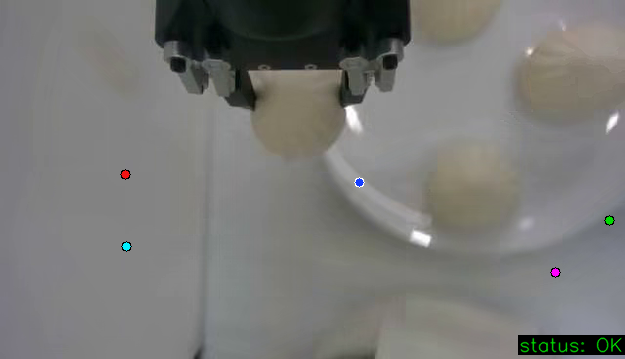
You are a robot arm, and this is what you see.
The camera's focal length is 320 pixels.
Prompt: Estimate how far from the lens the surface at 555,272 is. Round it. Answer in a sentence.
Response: It's about 0.30 metres away.

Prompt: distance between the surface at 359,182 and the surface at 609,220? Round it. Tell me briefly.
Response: Best guess: 0.22 metres.

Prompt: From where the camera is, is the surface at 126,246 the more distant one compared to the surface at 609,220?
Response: Yep.

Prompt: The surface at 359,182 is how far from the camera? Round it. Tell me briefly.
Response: Estimated at 0.35 metres.

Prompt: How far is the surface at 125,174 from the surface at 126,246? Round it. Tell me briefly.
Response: Straight line: 0.08 metres.

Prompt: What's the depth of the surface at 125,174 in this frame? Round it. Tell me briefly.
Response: 0.35 metres, roughly.

